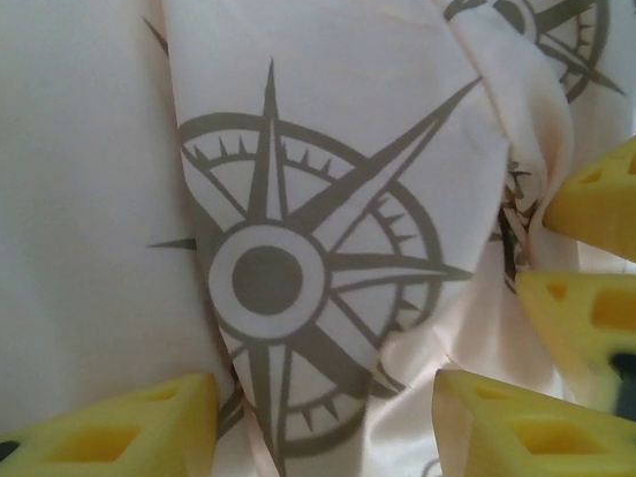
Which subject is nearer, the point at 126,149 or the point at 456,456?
the point at 456,456

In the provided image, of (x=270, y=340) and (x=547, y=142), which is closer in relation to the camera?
(x=270, y=340)

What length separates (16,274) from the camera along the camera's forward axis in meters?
0.096

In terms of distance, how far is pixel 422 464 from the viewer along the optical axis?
0.391ft

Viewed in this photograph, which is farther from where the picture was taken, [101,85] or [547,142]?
[547,142]

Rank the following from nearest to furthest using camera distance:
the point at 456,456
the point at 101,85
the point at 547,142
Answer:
the point at 456,456, the point at 101,85, the point at 547,142

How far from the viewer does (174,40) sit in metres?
0.099

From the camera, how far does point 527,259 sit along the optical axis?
0.136 m

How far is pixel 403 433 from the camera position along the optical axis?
115mm

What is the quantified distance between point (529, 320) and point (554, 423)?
2.69 inches

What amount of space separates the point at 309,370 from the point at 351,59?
2.86 inches

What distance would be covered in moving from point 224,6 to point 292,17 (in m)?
0.016

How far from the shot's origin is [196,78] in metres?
0.100

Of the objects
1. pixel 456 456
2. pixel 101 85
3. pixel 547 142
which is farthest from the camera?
pixel 547 142

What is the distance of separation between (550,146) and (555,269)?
3.9 cm

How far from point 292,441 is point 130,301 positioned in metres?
0.047

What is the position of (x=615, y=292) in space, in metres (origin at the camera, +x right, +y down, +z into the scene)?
(0.067, 0.012, 0.101)

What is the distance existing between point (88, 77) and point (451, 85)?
0.084 metres

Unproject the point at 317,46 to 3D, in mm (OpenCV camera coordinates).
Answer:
(0, -45, 105)

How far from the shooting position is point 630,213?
0.118 m

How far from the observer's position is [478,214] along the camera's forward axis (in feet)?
0.347

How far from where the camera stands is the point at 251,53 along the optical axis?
0.102 meters

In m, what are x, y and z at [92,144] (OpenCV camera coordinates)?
(-0.051, -0.021, 0.101)
